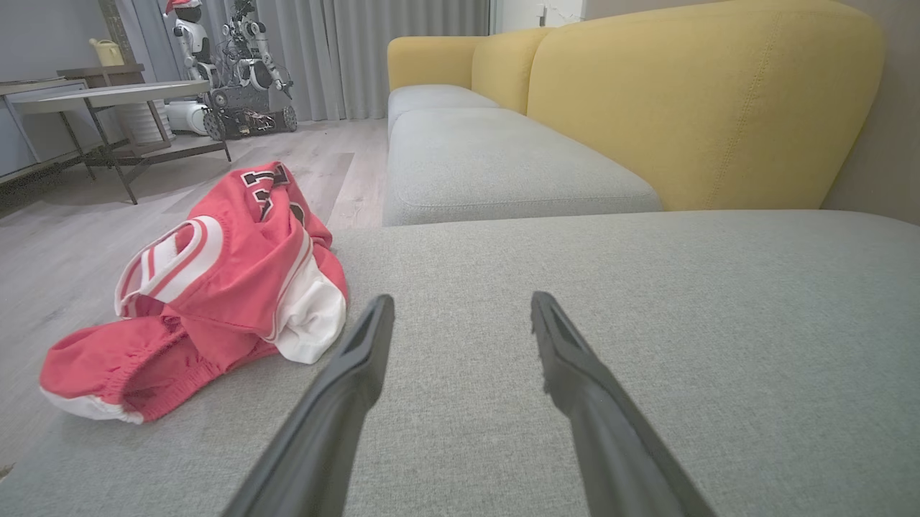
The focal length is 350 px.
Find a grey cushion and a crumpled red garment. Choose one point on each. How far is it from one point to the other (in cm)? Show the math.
Grey cushion: at (683, 338), depth ~ 26.8 cm
Crumpled red garment: at (223, 281), depth ~ 21.9 cm
Difference across the image ~ 32.6 cm
Depth difference = 26.8 - 21.9 = 4.9 cm
Total distance = sqrt(difference across the image**2 + depth difference**2) = sqrt(32.6**2 + 4.9**2) = 33.0 cm
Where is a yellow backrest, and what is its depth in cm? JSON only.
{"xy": [704, 108], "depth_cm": 64.3}
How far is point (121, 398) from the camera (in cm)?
21.4
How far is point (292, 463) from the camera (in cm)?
5.9
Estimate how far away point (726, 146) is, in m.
0.62
